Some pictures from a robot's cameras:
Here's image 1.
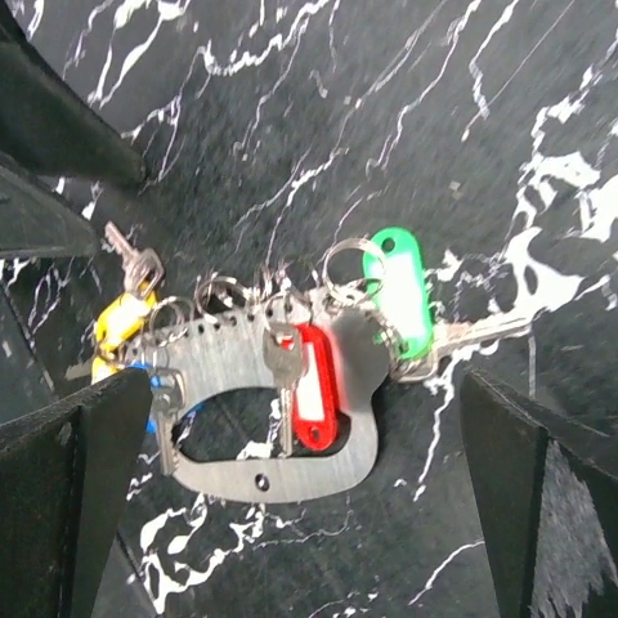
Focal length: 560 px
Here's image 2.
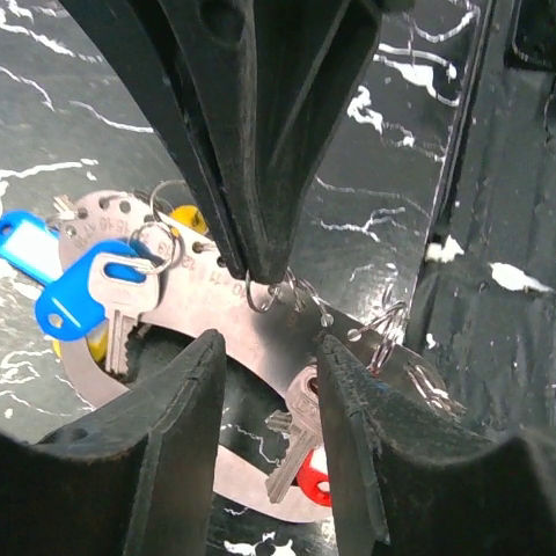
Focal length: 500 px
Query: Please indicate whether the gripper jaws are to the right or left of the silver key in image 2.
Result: right
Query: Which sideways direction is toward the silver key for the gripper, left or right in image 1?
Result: left
